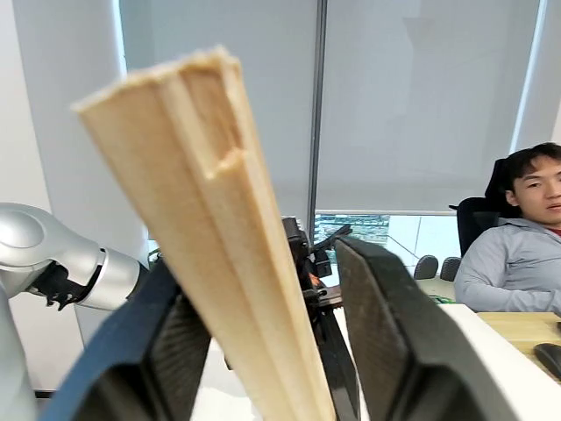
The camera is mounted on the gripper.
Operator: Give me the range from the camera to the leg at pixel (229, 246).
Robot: 2.3 in
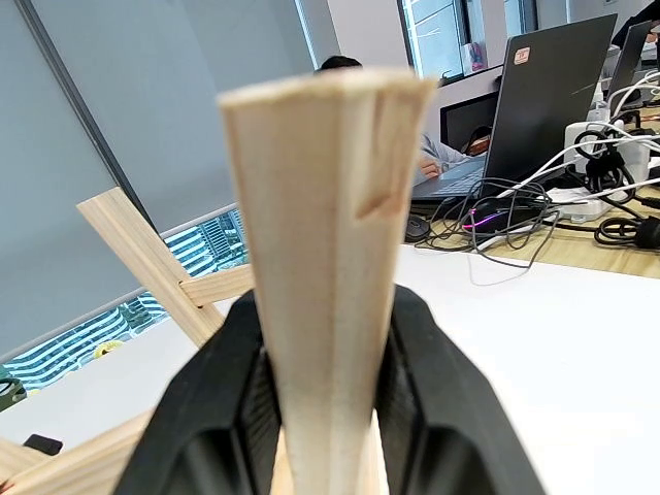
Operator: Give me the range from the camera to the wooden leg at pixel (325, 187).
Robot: 2.0 in
